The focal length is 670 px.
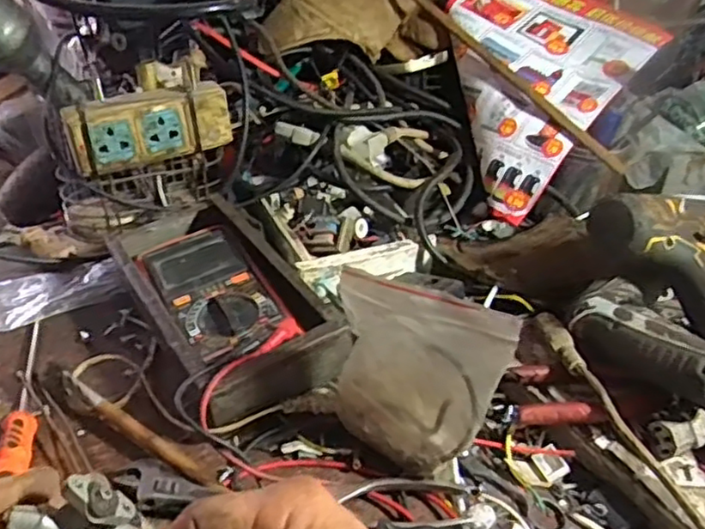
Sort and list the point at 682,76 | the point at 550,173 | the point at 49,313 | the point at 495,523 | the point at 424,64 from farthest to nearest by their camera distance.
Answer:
1. the point at 682,76
2. the point at 424,64
3. the point at 550,173
4. the point at 49,313
5. the point at 495,523

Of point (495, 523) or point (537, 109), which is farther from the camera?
point (537, 109)

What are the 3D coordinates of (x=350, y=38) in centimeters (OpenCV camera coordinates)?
(-0.2, -23.4, 69.3)

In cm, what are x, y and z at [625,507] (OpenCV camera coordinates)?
(17.1, 15.2, 42.1)

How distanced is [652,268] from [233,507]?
0.34m

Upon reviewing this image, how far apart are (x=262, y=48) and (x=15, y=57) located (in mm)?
224

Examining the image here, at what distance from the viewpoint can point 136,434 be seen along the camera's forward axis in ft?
1.41

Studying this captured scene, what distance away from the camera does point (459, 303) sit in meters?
0.36

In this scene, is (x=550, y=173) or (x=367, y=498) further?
(x=550, y=173)

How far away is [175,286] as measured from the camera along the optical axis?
520 mm

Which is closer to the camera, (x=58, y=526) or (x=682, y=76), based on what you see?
(x=58, y=526)

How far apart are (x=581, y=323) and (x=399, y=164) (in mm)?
300

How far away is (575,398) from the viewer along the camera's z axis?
1.524 ft

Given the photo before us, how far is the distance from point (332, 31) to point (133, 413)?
428mm

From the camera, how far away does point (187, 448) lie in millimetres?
439

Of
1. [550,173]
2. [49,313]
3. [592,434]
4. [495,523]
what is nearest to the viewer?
[495,523]

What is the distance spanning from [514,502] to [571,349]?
11.1cm

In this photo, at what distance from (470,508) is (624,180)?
1.324ft

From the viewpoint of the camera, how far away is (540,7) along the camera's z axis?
733 millimetres

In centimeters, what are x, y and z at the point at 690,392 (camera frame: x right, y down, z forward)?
(20.6, 7.8, 40.9)

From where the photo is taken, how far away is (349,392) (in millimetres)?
426

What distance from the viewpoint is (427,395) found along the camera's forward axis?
415 mm

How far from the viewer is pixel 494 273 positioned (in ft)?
1.80
